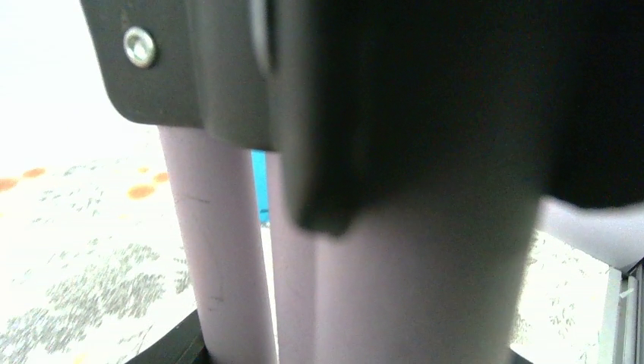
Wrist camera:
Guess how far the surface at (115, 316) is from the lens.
31.5 centimetres

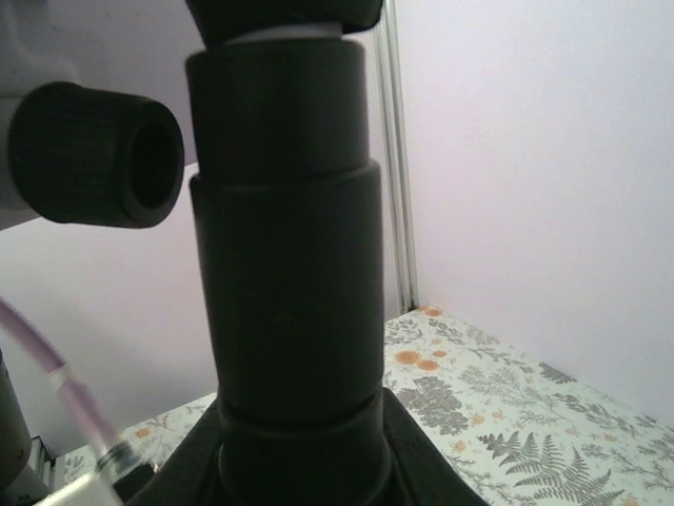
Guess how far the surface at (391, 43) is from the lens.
80.8 centimetres

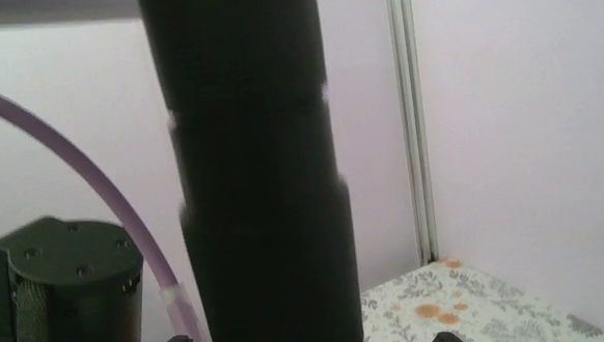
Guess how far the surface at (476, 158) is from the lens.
74.1 centimetres

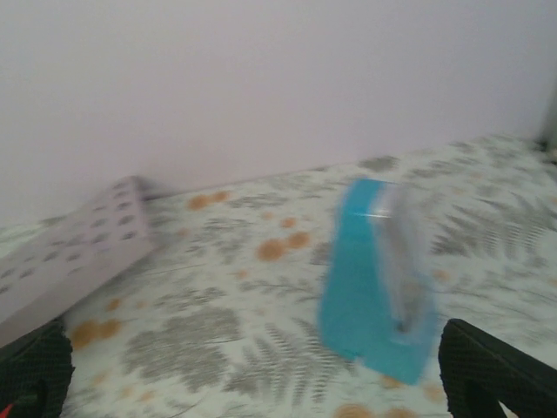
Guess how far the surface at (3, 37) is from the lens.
46.5 centimetres

